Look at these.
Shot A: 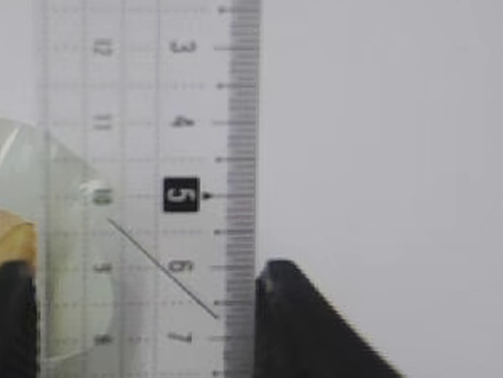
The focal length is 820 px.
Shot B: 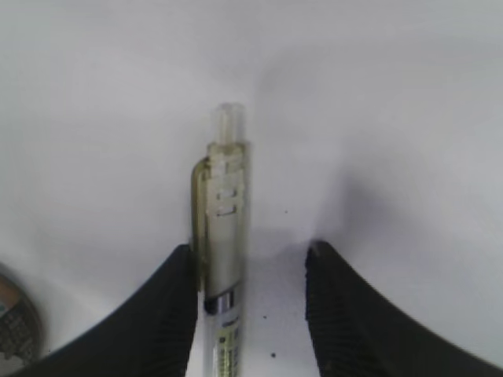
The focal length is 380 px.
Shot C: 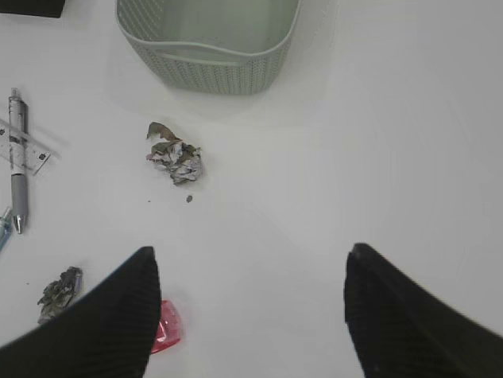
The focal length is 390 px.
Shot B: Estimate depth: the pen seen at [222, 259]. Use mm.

Approximately 113 mm.

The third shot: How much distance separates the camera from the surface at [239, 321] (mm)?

Approximately 339 mm.

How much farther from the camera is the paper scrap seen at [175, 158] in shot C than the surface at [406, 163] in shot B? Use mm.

253 mm.

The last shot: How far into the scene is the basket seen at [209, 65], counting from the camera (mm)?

Approximately 322 mm.

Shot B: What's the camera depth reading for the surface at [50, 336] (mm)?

Approximately 138 mm.

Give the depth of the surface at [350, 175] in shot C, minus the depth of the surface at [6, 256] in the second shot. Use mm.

240 mm.

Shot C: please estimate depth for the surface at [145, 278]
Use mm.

Approximately 103 mm.

